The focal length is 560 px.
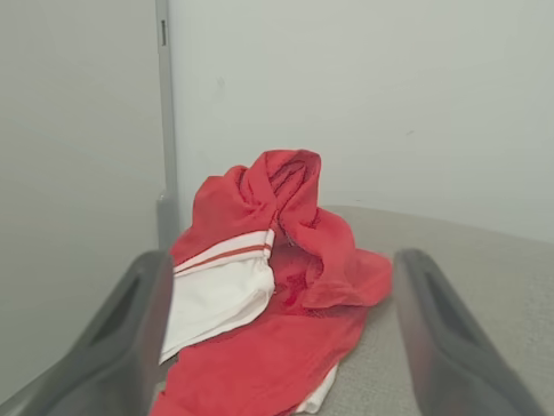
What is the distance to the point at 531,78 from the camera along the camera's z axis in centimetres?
64.6

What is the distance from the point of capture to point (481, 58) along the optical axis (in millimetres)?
667

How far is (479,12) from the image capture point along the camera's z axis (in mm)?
652

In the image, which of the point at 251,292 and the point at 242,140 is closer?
the point at 251,292

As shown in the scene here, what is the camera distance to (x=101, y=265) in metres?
0.848

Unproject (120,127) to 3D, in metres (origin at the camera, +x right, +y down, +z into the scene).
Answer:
(-0.227, -0.116, 0.824)

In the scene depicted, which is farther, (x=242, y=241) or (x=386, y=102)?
(x=386, y=102)

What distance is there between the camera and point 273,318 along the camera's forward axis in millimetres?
356

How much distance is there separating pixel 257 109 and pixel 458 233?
0.411 metres

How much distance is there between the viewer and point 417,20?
0.690 m

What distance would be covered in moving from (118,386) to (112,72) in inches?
30.36

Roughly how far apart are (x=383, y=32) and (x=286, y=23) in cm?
14.1

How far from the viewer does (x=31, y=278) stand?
2.425ft

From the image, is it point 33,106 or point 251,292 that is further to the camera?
point 33,106

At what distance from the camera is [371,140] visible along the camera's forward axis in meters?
0.771

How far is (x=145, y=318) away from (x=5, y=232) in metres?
0.679

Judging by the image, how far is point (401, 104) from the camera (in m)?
0.735

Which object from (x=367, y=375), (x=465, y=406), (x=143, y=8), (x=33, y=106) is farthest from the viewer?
(x=143, y=8)

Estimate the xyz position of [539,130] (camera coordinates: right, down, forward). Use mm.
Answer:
(314, -93, 660)

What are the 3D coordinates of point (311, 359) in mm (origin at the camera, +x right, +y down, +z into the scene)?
(20, 92, 336)

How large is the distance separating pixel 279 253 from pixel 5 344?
0.492m

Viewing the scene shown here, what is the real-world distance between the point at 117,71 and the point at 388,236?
47.9 centimetres

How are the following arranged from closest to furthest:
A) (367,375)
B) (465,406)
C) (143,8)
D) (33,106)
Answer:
(465,406)
(367,375)
(33,106)
(143,8)
